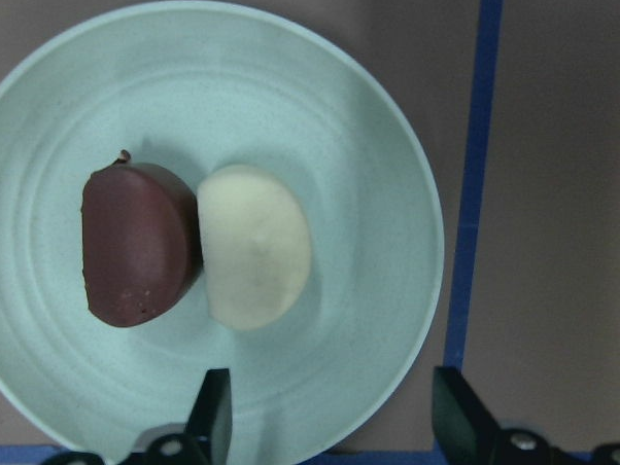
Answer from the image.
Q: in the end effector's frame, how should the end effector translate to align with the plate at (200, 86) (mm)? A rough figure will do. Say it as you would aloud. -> left by fifty-one millimetres, up by one hundred nine millimetres
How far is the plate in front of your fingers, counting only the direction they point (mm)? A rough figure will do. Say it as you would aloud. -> fifty-one millimetres
